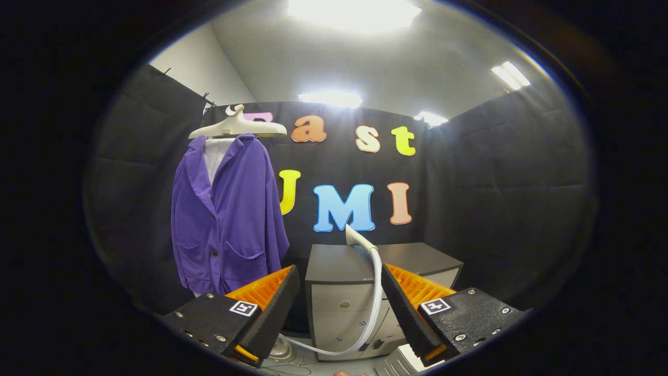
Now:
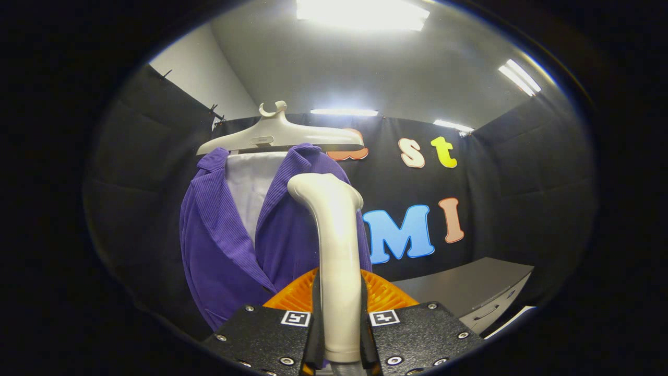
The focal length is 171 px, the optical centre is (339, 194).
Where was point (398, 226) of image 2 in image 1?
[343, 201]
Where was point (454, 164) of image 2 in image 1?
[412, 152]
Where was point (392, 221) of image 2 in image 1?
[338, 196]
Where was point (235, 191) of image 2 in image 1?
[207, 160]
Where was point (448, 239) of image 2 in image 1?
[393, 220]
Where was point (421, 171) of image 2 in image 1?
[374, 155]
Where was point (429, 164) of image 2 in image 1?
[385, 150]
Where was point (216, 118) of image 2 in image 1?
[207, 104]
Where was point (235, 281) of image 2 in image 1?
[198, 214]
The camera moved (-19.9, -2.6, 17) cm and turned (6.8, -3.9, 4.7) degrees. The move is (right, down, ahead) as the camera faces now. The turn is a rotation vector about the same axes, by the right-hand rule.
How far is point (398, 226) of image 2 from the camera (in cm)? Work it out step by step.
In image 1: (343, 201)
Lens distortion: too large to triangulate
Depth by eye: about 80.0 cm
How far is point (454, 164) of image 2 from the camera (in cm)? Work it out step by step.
In image 1: (412, 152)
Lens distortion: too large to triangulate
Depth by eye: about 96.2 cm
